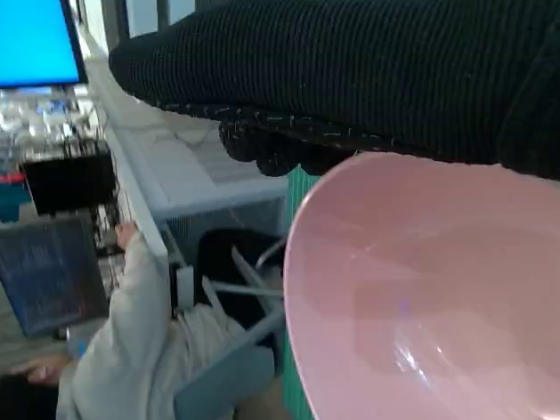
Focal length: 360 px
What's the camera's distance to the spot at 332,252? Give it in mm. roughly 160 millimeters
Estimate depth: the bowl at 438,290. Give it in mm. roughly 157 millimeters
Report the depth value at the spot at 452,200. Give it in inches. roughly 5.1 inches
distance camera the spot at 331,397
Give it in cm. roughly 16.4 centimeters
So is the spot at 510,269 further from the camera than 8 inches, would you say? no
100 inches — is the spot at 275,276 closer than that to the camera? yes
